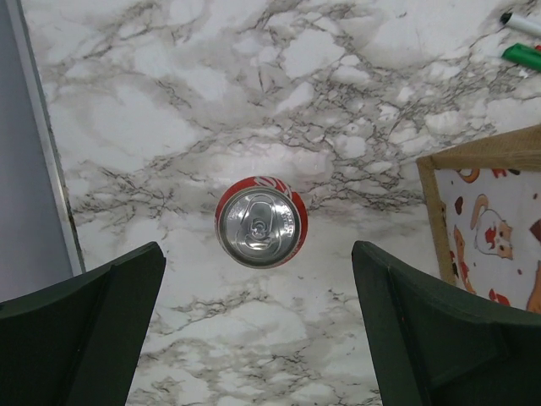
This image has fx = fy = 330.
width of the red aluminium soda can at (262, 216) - 6.1cm
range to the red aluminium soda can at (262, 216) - 21.5cm
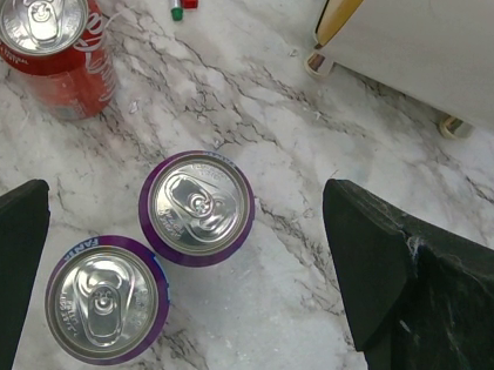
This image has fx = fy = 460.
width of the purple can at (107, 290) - 6.0cm
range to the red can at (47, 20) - 26.5cm
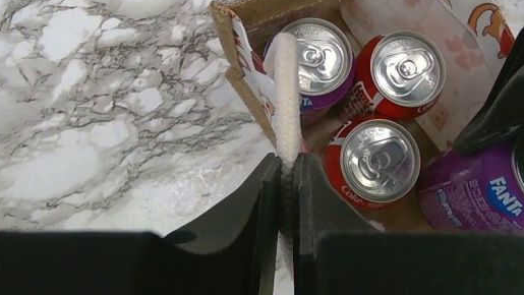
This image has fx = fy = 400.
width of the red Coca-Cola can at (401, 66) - 6.0cm
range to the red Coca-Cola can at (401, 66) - 27.0cm
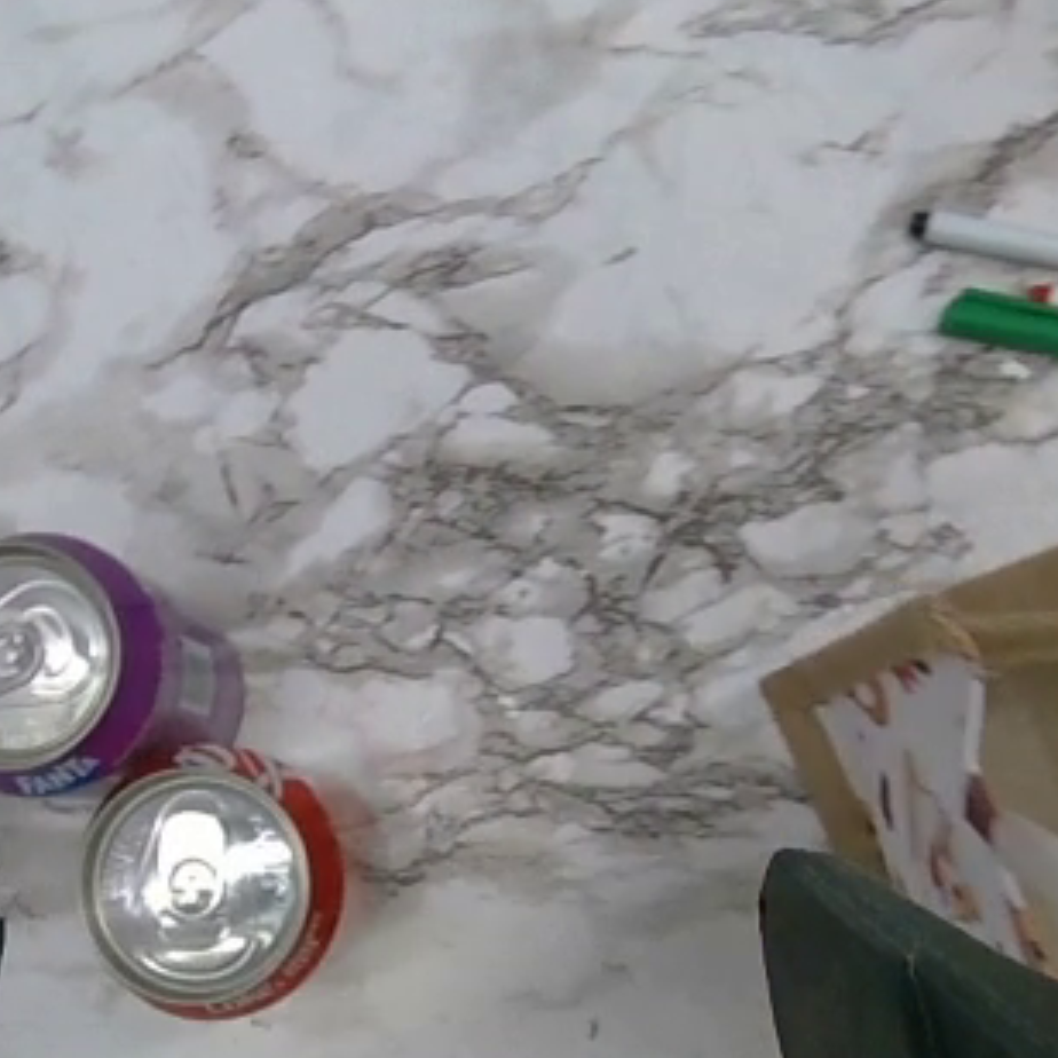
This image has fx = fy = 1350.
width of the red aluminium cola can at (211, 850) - 6.0cm
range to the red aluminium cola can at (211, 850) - 30.7cm
